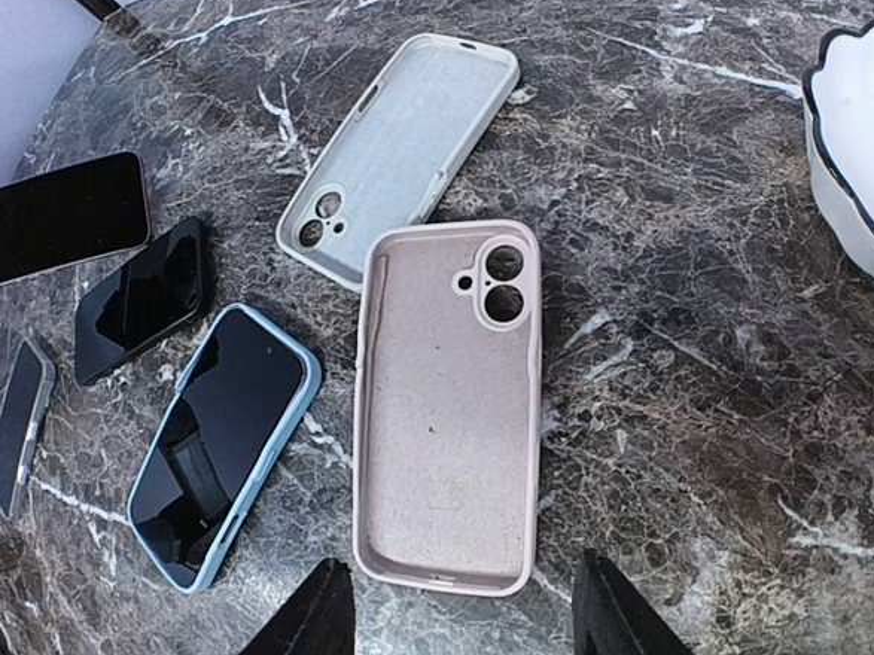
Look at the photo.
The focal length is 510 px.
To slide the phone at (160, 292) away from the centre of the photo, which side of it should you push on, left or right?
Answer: right
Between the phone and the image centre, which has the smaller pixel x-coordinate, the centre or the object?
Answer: the object
